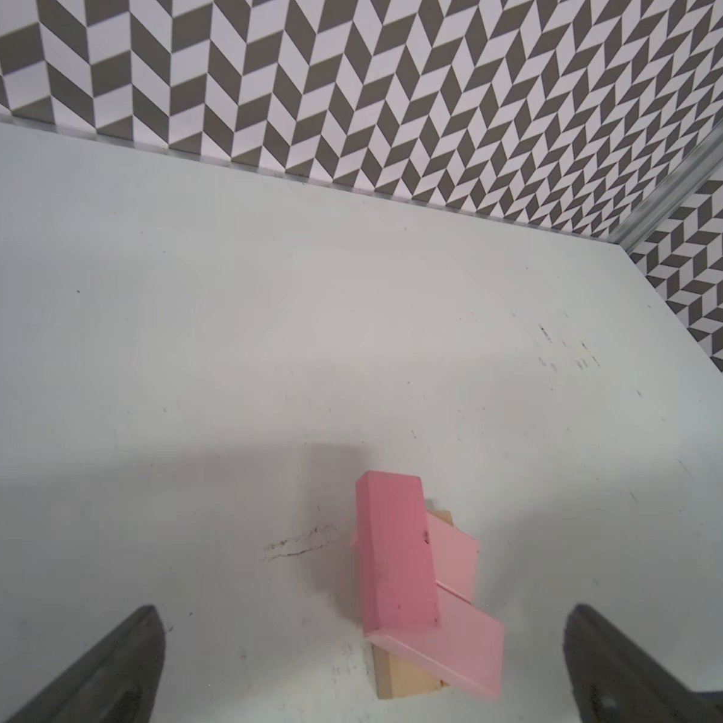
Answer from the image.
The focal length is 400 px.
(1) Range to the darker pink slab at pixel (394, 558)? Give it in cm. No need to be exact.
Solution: ~17 cm
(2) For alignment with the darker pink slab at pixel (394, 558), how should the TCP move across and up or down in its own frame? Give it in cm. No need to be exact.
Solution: 2 cm to the right; 5 cm down
